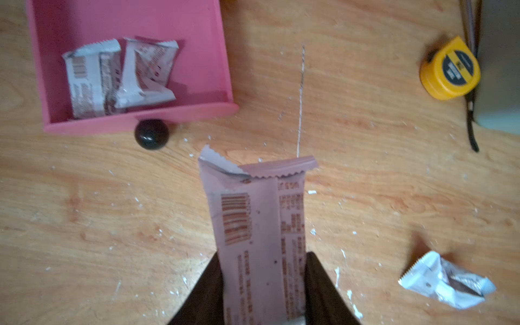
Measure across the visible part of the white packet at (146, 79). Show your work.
True size ~ 6.3 cm
Opposite edges: (145, 105), (149, 42)
Size in pixels = sqrt((149 - 145)**2 + (105 - 42)**2) = 63 px
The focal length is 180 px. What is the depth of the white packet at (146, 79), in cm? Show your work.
Distance from the camera = focal length * true size / size in pixels = 180 * 6.3 / 63 = 18.0 cm
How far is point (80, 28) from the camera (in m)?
0.209
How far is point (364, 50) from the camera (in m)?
0.235
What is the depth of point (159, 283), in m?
0.200
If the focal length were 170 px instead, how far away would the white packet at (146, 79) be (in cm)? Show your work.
Distance from the camera = focal length * true size / size in pixels = 170 * 6.3 / 63 = 17.0 cm
